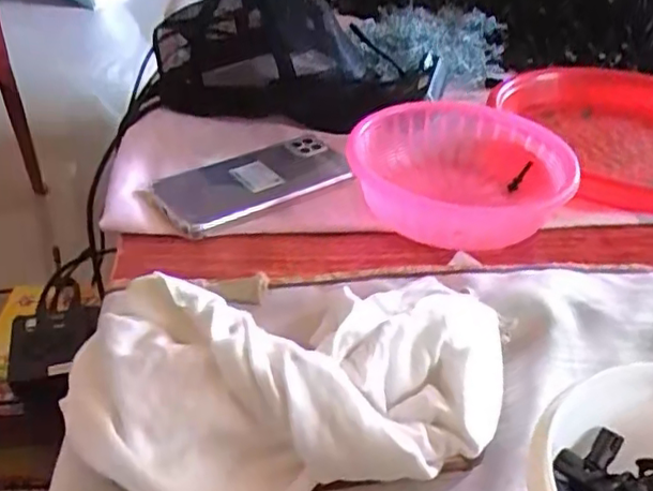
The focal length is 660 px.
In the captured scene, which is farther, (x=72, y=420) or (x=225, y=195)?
(x=225, y=195)

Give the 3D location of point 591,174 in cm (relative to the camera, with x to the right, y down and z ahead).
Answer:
(23.2, -6.2, 58.0)

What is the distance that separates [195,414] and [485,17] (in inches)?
27.16

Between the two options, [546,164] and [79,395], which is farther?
[546,164]

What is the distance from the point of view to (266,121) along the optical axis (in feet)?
2.30

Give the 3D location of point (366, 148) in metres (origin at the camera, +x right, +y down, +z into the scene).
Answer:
(0.034, -0.083, 0.566)

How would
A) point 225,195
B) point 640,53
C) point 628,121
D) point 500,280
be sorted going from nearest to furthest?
point 500,280, point 225,195, point 628,121, point 640,53

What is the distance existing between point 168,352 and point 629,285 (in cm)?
30.1

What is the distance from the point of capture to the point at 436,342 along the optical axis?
325mm

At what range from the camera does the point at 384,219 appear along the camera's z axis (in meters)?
0.51

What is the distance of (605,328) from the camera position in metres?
0.40

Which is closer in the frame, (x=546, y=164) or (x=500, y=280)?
(x=500, y=280)

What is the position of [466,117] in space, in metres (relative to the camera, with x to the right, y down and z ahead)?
(0.123, -0.112, 0.581)

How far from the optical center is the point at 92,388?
1.061 feet

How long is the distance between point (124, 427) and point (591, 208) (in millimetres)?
416

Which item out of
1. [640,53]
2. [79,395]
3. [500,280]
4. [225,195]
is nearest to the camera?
[79,395]

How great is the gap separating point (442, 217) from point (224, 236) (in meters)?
0.17

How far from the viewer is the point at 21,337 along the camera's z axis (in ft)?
2.35

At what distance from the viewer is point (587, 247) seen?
503mm

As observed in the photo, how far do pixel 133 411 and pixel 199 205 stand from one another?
332 mm

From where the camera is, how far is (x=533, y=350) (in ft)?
1.28

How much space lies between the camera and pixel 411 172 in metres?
0.60
